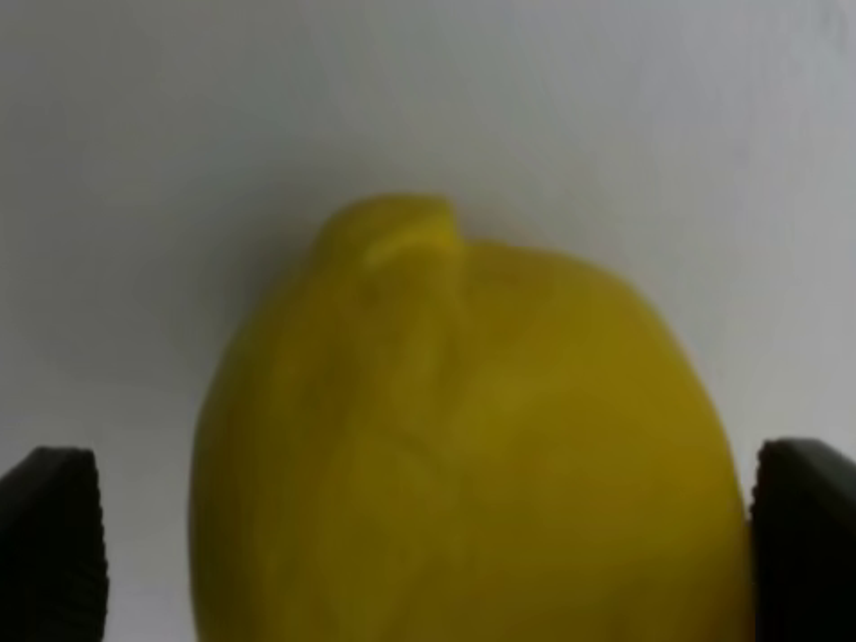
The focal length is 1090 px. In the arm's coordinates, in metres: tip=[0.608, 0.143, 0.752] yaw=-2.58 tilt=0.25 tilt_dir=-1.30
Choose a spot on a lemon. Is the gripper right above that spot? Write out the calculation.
Lemon: pixel (472, 446)
Spot straight below the gripper: (421, 482)
Gap right in the picture ≈ 0.002 m
Gap up in the picture ≈ 0.016 m
Picture right, in the arm's axes = (cos(yaw), sin(yaw)) = (cos(-2.58), sin(-2.58)) = (-0.846, -0.533)
Picture up, in the arm's axes = (-sin(yaw), cos(yaw)) = (0.533, -0.846)
Move = gap right * picture right + gap up * picture up = 0.002 * (-0.846, -0.533) + 0.016 * (0.533, -0.846) = (0.007, -0.015) m
New position = tip + move = (0.608, 0.143) + (0.007, -0.015) = (0.615, 0.128) m
Distance to move = sqrt(0.007^2 + (-0.015)^2) = 0.017 m
Lined up (within 0.02 m)? 0.017 < 0.02, so yes
